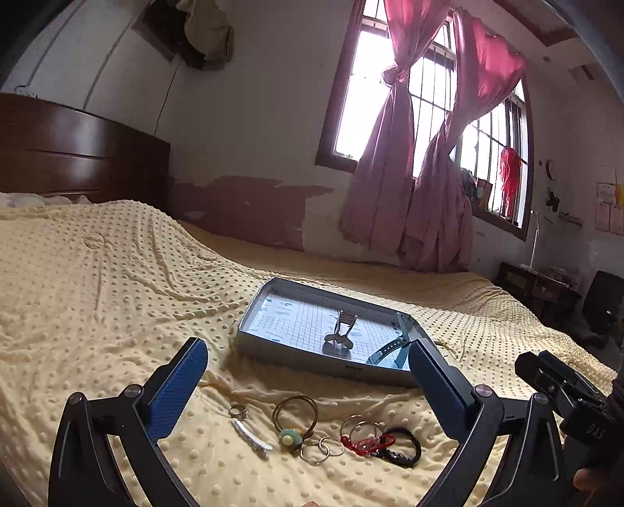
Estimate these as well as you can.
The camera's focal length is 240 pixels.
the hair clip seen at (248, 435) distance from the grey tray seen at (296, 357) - 128 millimeters
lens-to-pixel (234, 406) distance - 233 millimeters
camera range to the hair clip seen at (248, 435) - 194 millimeters
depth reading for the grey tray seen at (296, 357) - 304 millimeters
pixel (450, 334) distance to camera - 522 millimeters
